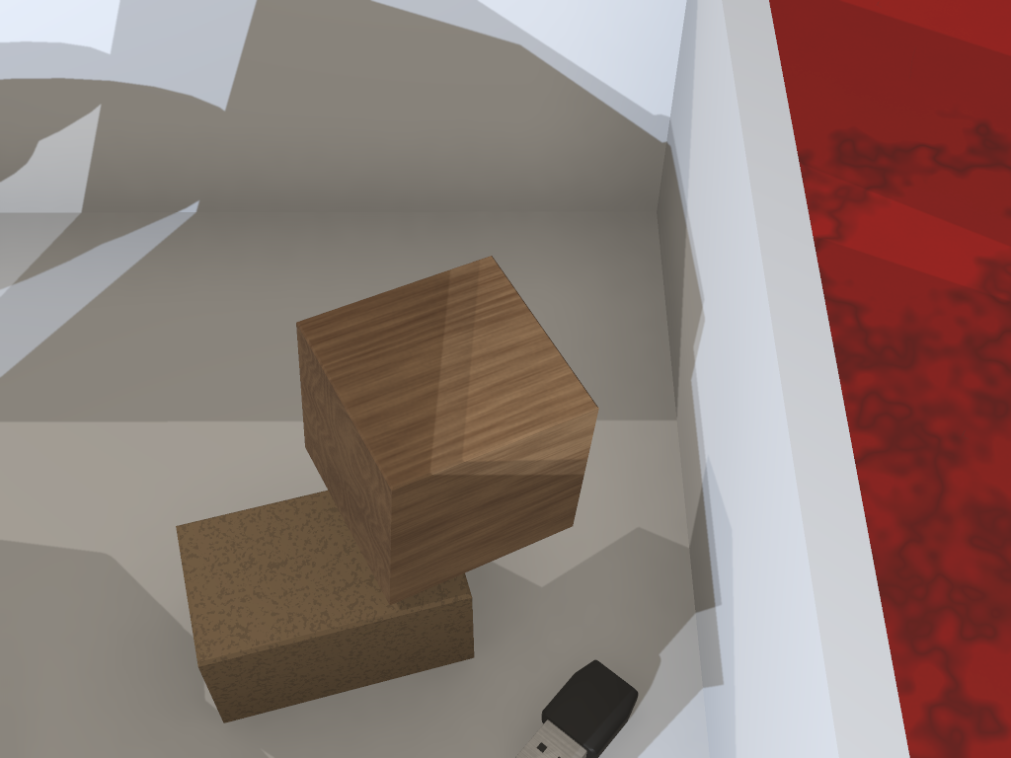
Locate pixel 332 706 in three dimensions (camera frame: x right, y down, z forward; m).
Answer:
(-0.042, 0.079, 0.323)

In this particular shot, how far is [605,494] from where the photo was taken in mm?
358

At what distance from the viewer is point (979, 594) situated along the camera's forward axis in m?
0.34

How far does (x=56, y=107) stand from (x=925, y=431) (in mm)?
263

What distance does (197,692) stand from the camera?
0.33m

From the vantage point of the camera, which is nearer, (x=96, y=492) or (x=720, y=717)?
(x=720, y=717)

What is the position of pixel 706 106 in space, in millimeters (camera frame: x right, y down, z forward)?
(48, -65, 319)

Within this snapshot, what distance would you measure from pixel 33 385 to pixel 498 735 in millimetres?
167

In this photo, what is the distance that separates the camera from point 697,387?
1.095ft

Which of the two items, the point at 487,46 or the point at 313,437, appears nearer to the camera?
the point at 313,437

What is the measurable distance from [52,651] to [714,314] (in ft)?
0.60

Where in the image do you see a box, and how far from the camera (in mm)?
[305,610], 300 mm

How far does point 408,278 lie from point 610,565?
112 mm

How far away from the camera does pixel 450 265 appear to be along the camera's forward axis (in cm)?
40.4

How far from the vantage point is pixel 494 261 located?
300mm

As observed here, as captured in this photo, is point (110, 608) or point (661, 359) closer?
point (110, 608)

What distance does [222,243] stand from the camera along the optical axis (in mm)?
409

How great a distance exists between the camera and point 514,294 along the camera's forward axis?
0.29 metres
